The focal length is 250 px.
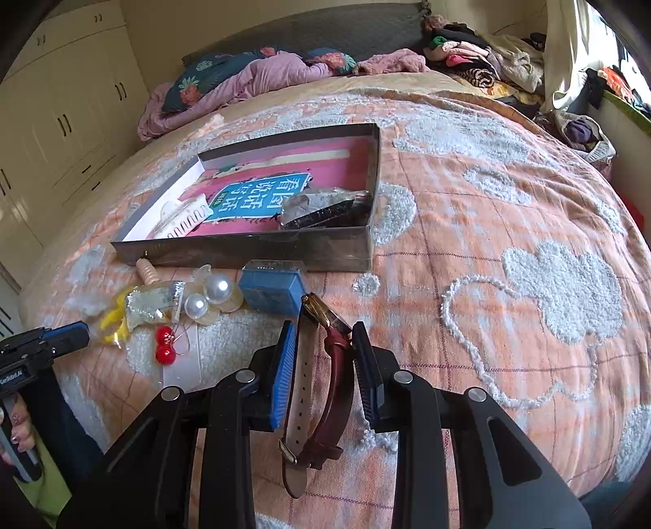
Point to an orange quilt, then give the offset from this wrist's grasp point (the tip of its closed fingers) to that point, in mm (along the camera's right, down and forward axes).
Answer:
[488, 243], offset (124, -54, 31)

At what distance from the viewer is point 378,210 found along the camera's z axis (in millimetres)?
210

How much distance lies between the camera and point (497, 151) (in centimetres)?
26.3

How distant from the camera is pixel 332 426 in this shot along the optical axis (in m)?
0.089

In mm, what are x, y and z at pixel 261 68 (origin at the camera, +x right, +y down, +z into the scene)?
(-360, -1155, 1078)

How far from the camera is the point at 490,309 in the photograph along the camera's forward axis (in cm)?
13.0

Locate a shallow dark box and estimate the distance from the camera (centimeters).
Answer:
(243, 248), 17.7 centimeters

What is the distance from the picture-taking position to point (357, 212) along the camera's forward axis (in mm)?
178

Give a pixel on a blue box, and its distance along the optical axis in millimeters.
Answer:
(270, 291), 154 millimeters

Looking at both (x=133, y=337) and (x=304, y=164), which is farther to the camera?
(x=304, y=164)

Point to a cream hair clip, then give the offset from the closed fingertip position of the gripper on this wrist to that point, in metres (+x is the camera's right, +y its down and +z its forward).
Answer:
(183, 221), offset (-0.152, -0.085, 0.108)

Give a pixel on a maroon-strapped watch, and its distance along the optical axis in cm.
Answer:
(341, 392), 9.9 cm

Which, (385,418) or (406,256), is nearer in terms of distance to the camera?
(385,418)

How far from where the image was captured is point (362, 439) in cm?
10.3

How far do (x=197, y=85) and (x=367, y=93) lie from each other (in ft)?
3.778

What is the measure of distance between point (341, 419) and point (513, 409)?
9.6 cm

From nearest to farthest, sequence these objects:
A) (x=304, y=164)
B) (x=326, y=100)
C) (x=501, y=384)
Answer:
1. (x=501, y=384)
2. (x=304, y=164)
3. (x=326, y=100)

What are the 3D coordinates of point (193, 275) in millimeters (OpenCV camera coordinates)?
(-119, 8, 207)

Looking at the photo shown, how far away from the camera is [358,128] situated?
0.972ft

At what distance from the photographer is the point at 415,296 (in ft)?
0.497

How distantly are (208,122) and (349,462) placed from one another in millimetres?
908

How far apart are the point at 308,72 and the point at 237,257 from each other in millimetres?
1447
